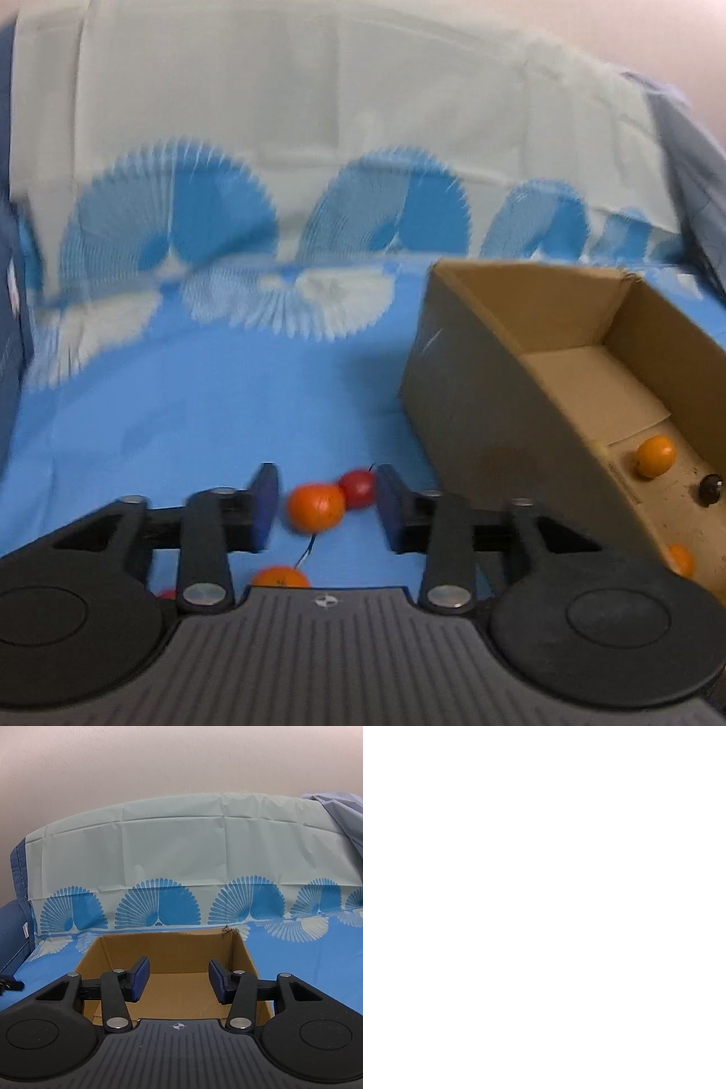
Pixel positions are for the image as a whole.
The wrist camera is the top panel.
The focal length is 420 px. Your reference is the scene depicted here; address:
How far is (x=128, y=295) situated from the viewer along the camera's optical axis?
437 mm

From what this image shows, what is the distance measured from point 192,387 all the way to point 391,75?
1.486 feet

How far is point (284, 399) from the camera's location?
0.36 metres

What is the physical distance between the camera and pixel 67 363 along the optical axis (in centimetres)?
35.3

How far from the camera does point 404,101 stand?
47.1 centimetres

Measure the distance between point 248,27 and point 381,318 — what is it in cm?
39.0

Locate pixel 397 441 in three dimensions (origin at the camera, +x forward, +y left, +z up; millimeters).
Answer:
(343, -29, -65)

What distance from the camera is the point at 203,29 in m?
0.33

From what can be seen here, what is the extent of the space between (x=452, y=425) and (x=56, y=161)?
1.570 feet

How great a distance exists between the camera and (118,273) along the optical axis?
1.378 ft

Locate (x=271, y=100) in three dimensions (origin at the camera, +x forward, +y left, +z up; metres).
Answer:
(0.407, 0.101, 0.309)

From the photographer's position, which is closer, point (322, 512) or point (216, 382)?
point (322, 512)

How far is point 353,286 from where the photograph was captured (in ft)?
1.64

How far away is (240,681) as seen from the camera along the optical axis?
4.0 cm

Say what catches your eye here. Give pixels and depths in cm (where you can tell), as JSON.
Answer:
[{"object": "cloth", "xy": [201, 402], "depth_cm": 33.6}, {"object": "red fruit", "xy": [359, 488], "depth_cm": 28.0}, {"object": "orange", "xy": [316, 506], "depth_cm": 25.4}, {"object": "cardboard box", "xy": [508, 358], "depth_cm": 23.3}, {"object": "small dark fruit", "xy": [713, 488]}]

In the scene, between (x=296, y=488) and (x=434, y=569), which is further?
(x=296, y=488)

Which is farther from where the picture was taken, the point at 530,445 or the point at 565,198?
the point at 565,198

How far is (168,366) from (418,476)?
248mm
